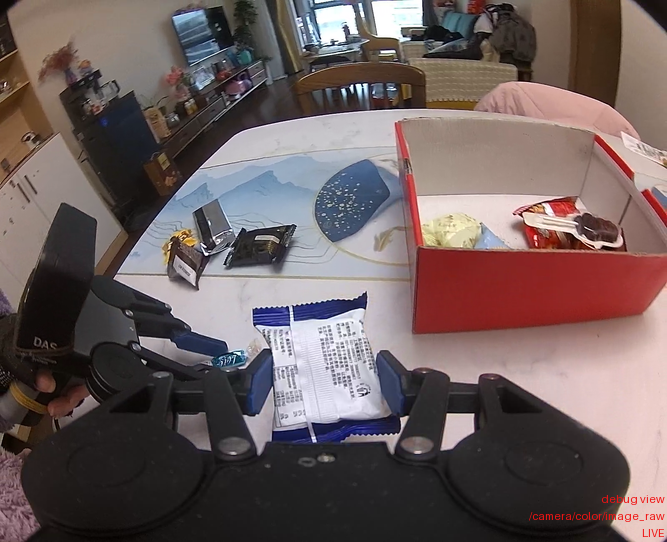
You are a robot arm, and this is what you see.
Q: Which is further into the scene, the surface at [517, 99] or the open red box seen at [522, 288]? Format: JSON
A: {"estimate": "surface at [517, 99]"}
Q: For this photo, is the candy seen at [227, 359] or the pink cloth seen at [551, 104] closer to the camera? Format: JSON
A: {"estimate": "candy"}
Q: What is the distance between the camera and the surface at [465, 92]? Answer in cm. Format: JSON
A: {"estimate_cm": 152.3}
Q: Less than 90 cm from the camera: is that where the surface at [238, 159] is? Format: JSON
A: {"estimate": true}
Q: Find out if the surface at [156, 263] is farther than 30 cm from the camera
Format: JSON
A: {"estimate": true}
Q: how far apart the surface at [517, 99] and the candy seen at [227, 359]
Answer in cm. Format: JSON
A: {"estimate_cm": 90.3}
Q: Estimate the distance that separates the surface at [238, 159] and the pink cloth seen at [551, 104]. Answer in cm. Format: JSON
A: {"estimate_cm": 80.4}
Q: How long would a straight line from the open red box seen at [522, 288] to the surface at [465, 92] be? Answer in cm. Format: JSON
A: {"estimate_cm": 192.5}
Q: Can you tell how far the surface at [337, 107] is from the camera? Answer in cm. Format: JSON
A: {"estimate_cm": 268.0}
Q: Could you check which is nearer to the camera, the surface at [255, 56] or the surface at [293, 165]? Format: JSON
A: {"estimate": "surface at [293, 165]"}
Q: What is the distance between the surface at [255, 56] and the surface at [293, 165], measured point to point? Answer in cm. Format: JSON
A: {"estimate_cm": 441.9}
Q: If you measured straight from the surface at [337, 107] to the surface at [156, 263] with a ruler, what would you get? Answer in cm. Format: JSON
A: {"estimate_cm": 285.1}
